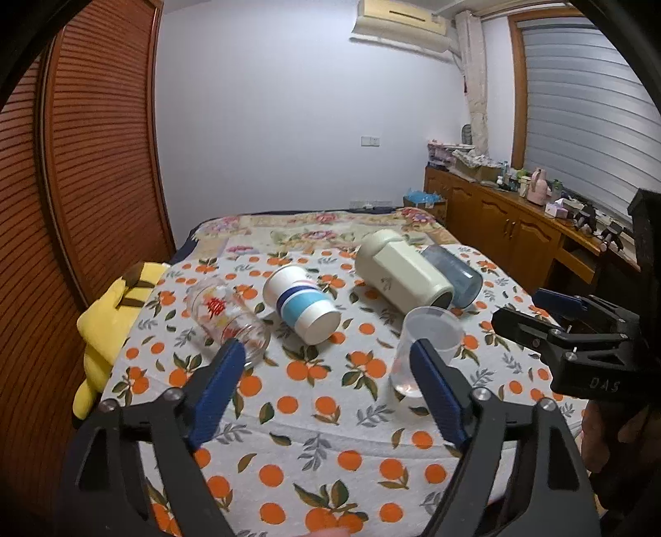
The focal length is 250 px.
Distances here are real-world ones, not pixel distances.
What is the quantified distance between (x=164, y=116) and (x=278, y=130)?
3.438 ft

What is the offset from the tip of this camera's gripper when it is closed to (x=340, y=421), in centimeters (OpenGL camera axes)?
(1.1, -10.3, -7.7)

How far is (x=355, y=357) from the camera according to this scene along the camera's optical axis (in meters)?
0.277

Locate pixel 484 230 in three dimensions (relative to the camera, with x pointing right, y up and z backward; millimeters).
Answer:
(1106, 309, -1539)

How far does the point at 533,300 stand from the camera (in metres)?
0.179

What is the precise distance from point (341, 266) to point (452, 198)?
1843 millimetres

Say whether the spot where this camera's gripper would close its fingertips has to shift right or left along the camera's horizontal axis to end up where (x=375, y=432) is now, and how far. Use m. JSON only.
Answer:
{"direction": "right", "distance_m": 0.043}

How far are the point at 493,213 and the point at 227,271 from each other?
1690 millimetres

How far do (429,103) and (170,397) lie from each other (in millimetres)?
2630

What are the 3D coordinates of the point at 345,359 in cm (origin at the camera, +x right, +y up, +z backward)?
(1.9, -9.6, -27.4)

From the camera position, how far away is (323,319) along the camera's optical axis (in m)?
0.272

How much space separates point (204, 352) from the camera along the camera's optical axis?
0.882 feet

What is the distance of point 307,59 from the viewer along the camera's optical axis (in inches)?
59.61

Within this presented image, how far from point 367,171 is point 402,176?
14.23 inches

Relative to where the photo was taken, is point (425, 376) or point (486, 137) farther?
point (486, 137)

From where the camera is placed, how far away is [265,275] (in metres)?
0.420

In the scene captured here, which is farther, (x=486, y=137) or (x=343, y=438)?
(x=486, y=137)

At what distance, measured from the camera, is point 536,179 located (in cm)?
113.0

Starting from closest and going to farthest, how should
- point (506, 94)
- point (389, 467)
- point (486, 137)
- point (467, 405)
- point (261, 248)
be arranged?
point (467, 405), point (389, 467), point (261, 248), point (506, 94), point (486, 137)

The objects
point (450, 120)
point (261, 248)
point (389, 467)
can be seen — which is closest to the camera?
point (389, 467)

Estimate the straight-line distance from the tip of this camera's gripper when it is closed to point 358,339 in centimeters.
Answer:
18.2

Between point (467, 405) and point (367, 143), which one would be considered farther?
point (367, 143)

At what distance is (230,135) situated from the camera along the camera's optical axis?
176.0 cm

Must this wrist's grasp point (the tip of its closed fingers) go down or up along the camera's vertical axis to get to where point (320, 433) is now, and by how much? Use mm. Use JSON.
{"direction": "down", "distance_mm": 109}

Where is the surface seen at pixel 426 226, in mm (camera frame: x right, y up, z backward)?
(547, 266, -1326)

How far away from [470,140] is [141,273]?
266.2 cm

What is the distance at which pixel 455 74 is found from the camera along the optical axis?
1681 mm
